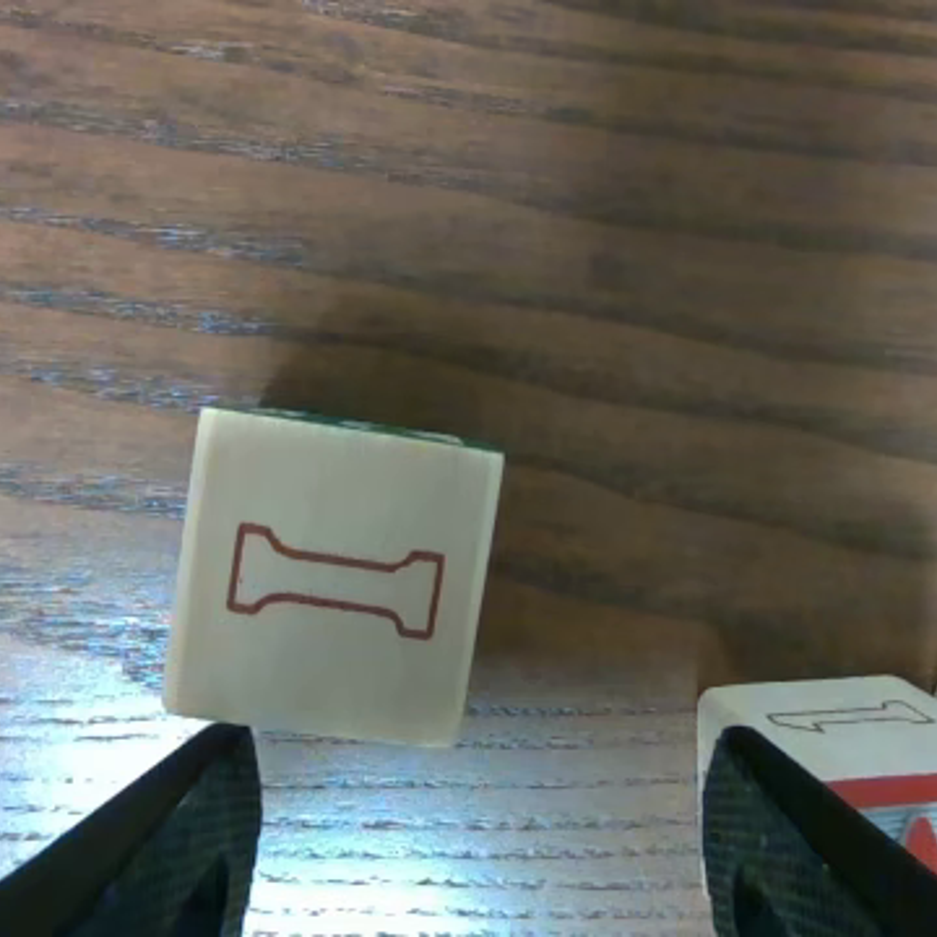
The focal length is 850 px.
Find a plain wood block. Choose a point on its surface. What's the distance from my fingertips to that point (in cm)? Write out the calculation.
Where the fingertips would meet: at (466, 768), depth ≈ 9.5 cm
Plain wood block: at (339, 508), depth ≈ 8.0 cm
Forward = object depth − fingertip depth = 8.0 − 9.5 = -1.5 cm
Right of the fingertips ≈ -1.2 cm
Down from the fingertips ≈ -3.0 cm
Distance = √(forward² + right² + down²) = √((-1.5)² + (-1.2)² + (-3.0)²) = 3.6 cm
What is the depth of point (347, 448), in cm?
8.0
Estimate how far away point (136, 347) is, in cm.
10.7
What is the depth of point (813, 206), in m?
0.111
